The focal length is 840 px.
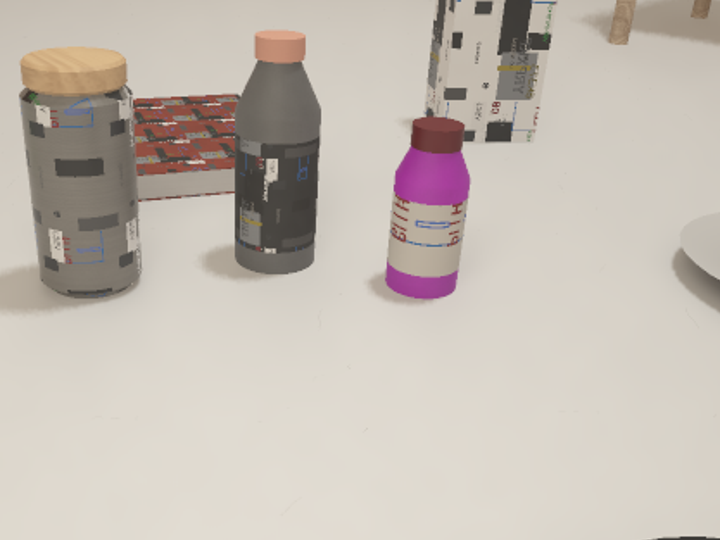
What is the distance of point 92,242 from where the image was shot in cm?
46.3

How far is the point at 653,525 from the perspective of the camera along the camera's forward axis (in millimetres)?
348

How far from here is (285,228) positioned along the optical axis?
1.695ft

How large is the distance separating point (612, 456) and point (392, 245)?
7.27 inches

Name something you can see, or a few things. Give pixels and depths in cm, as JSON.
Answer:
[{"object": "bottle", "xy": [429, 211], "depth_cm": 48.8}, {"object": "jar", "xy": [82, 169], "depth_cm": 44.3}, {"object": "box", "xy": [491, 45], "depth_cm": 77.2}]

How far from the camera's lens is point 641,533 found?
343mm

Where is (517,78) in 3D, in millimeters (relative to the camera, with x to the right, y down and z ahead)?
(144, -177, 790)

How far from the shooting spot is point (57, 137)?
434mm

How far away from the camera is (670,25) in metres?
1.505

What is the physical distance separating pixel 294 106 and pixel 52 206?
0.149m

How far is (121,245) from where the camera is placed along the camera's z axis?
47.5 centimetres

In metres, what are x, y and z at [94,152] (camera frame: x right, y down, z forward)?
(-0.143, -0.063, 0.442)

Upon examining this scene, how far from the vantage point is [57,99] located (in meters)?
0.429

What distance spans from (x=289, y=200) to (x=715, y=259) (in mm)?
284
